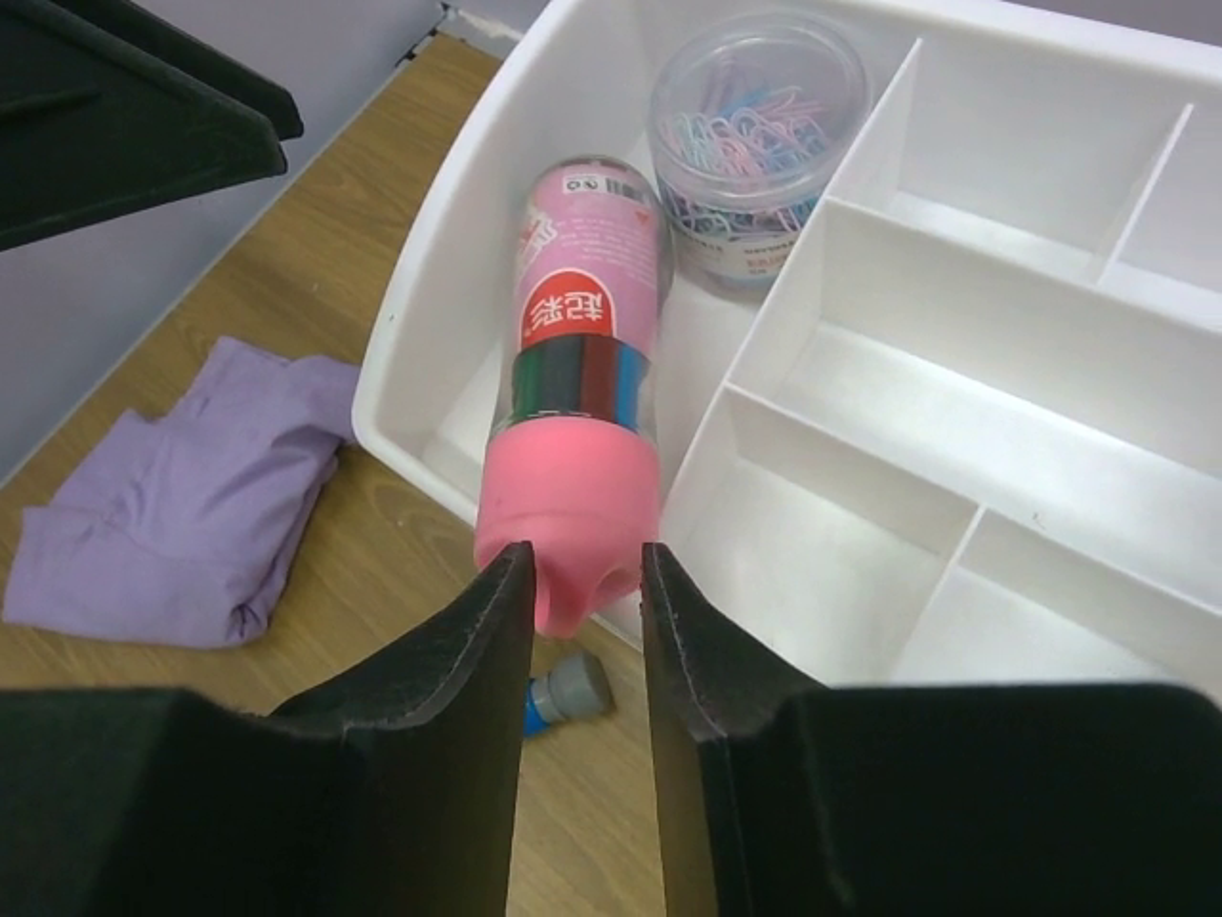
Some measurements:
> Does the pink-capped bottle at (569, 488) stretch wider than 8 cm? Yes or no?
No.
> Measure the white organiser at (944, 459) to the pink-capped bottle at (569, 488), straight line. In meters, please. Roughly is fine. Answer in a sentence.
The estimated distance from the pink-capped bottle at (569, 488) to the white organiser at (944, 459) is 0.11 m.
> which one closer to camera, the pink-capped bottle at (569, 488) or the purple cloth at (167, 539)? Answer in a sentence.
Comparing the pink-capped bottle at (569, 488) and the purple cloth at (167, 539), the smaller distance from the camera belongs to the pink-capped bottle.
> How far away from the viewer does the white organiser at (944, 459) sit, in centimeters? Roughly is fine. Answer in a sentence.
In camera coordinates, the white organiser at (944, 459) has a depth of 21 cm.
